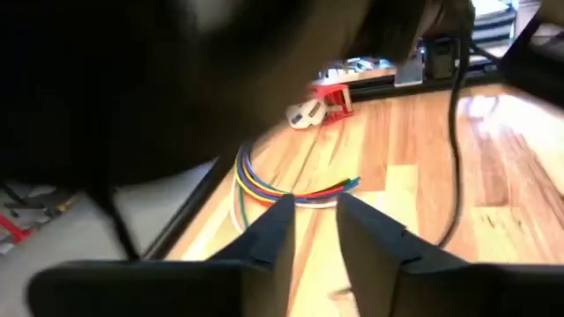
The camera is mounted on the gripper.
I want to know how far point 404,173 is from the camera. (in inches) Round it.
That's 15 in.

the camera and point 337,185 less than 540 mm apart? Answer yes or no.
Yes

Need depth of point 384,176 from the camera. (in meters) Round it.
Somewhere near 0.38 m.

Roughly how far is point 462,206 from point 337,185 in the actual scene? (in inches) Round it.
It comes to 6 in.

